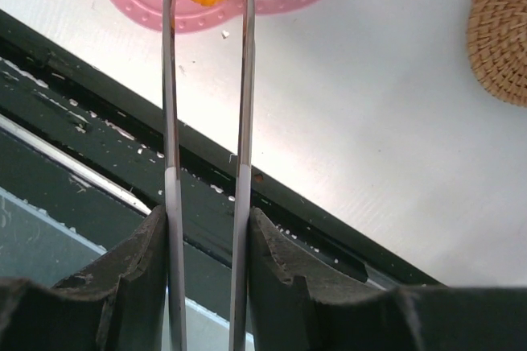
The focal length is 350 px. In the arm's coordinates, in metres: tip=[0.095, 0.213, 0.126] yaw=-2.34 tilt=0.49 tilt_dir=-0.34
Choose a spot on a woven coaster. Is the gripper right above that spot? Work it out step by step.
Woven coaster: pixel (510, 16)
Spot straight below the gripper: (245, 126)
Gap right in the image ≈ 0.146 m
Gap up in the image ≈ 0.077 m
Image right, in the arm's axes = (cos(yaw), sin(yaw)) = (cos(-2.34), sin(-2.34)) = (-0.696, -0.718)
Image up, in the arm's axes = (-sin(yaw), cos(yaw)) = (0.718, -0.696)
Move = gap right × image right + gap up × image up = 0.146 × (-0.696, -0.718) + 0.077 × (0.718, -0.696) = (-0.046, -0.158) m
New position = tip + move = (0.095, 0.213) + (-0.046, -0.158) = (0.049, 0.055) m
Length of the move = √((-0.046)² + (-0.158)²) = 0.165 m
Lined up (within 0.02 m)? 0.165 ≥ 0.02, so no
